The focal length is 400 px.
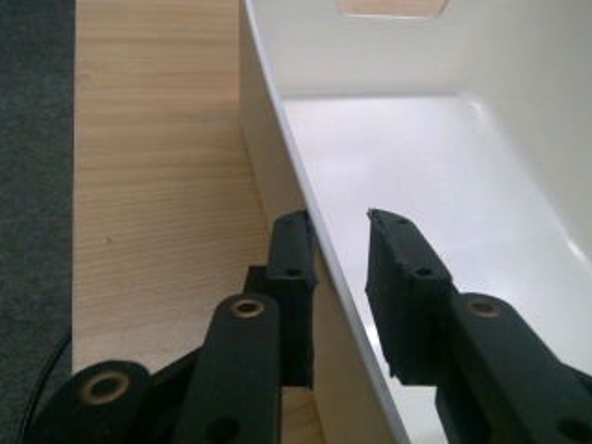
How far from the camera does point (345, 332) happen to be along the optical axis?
0.291ft

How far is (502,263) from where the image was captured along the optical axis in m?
0.23

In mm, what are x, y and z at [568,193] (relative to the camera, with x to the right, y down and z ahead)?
(170, -18, 247)

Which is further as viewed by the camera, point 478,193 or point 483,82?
point 483,82

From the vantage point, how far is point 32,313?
0.73m

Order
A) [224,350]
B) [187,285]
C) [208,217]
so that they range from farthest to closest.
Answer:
[208,217] → [187,285] → [224,350]

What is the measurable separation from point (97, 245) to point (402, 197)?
16.6cm

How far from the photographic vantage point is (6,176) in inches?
34.04

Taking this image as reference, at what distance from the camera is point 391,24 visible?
24.3 centimetres

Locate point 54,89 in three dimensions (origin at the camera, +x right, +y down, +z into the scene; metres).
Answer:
(-0.611, -0.335, 1.014)

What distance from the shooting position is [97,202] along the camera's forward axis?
197 mm

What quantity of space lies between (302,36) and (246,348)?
0.21 metres

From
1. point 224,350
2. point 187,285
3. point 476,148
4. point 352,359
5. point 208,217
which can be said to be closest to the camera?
point 224,350

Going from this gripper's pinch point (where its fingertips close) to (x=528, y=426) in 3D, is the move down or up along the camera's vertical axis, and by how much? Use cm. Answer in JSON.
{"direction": "down", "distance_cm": 1.7}

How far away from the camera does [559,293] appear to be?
0.728 feet

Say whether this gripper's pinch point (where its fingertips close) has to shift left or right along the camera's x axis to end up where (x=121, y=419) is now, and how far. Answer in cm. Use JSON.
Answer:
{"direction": "left", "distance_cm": 3.3}

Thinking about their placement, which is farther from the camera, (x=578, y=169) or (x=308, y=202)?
(x=578, y=169)

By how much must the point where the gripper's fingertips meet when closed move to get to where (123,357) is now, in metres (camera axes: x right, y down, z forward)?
(-0.080, 0.048, 0.048)

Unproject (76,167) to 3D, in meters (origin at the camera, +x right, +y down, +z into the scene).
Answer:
(-0.112, -0.028, 0.205)

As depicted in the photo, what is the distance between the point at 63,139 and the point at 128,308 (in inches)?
36.62

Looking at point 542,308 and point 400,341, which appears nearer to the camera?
point 400,341

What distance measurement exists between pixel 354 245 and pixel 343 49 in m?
0.12

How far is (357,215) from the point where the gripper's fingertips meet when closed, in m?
0.12

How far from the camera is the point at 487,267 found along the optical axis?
22.3 cm

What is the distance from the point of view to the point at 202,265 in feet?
0.62

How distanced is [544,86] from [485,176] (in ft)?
0.22

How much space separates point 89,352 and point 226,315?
12.2cm
